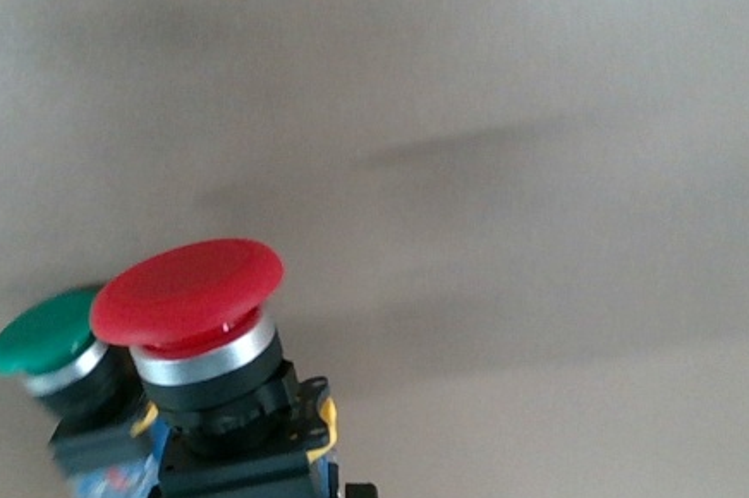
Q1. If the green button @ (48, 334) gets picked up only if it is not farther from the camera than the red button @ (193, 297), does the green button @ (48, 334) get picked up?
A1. No

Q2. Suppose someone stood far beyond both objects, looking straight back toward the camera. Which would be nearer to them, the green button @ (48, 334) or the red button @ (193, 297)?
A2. The green button

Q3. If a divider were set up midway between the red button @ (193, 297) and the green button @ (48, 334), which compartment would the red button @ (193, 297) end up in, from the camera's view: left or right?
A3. Right

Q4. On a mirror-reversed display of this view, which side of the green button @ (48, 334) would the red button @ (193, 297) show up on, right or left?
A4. Left

